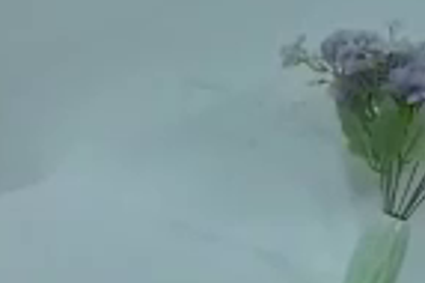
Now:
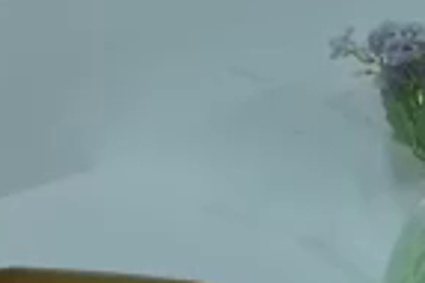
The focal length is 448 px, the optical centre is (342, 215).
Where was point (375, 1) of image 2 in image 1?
[329, 8]
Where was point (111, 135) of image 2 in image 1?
[59, 147]
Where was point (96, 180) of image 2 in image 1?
[43, 193]
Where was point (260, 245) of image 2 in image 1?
[211, 261]
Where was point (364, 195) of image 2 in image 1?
[320, 207]
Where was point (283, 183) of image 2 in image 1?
[237, 196]
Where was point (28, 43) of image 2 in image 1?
out of view
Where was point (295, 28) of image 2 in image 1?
[249, 36]
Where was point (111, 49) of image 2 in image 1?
[60, 57]
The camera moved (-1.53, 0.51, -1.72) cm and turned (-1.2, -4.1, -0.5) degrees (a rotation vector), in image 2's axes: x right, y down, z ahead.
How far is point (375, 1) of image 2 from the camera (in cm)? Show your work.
Match in image 1: (329, 8)
Lens distortion: too large to triangulate
Depth by eye ≈ 54.9 cm
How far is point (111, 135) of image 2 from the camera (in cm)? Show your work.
Match in image 1: (59, 147)
Lens distortion: too large to triangulate
Depth by eye ≈ 58.7 cm
